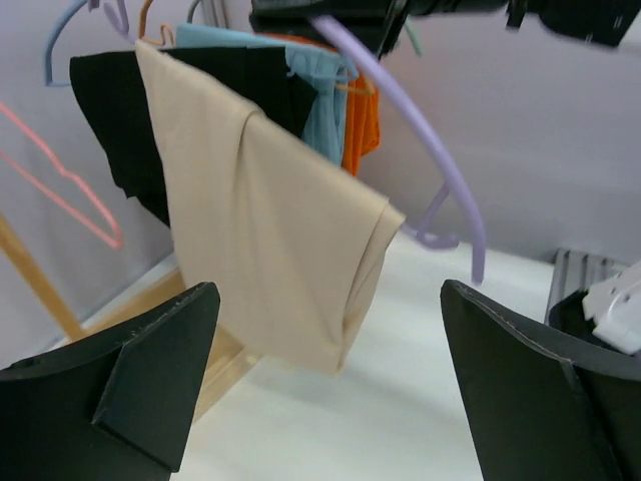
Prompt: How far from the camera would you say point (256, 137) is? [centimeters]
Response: 31.3 cm

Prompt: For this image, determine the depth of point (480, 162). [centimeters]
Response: 72.8 cm

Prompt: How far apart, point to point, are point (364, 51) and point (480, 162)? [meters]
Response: 0.580 m

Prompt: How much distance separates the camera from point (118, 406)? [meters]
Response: 0.081 m

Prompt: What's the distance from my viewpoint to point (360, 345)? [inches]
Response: 23.9 in

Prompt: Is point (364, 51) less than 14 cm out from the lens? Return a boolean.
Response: False

